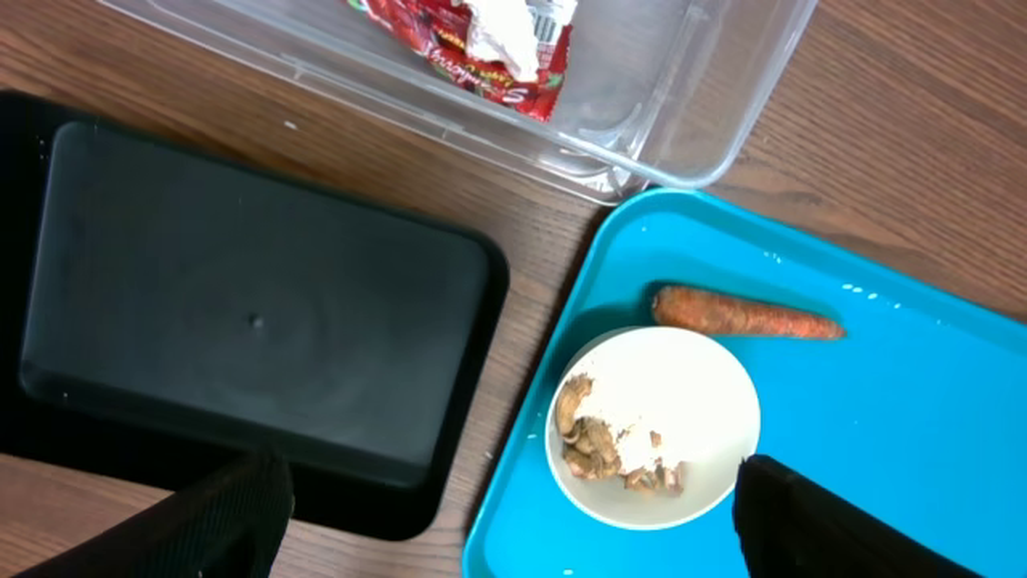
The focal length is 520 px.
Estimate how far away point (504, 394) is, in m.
0.33
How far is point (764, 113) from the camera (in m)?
0.31
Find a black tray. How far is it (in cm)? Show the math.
Position in the image: (262, 312)
Edges: (163, 486), (259, 173)
Size in pixels = sqrt((259 - 163)**2 + (486 - 173)**2) = 327 px
Actual size ~ 19.3 cm
Depth = focal length * actual size / size in pixels = 520 * 19.3 / 327 = 30.7 cm
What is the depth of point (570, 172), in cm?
30.5
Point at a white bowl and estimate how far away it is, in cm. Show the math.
Position in the image: (665, 362)
Edges: (548, 428), (758, 428)
Size in pixels = 758 - 548 = 210 px
Actual size ~ 11.8 cm
Depth = focal length * actual size / size in pixels = 520 * 11.8 / 210 = 29.2 cm
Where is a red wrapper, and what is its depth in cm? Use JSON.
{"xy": [429, 23], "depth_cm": 24.9}
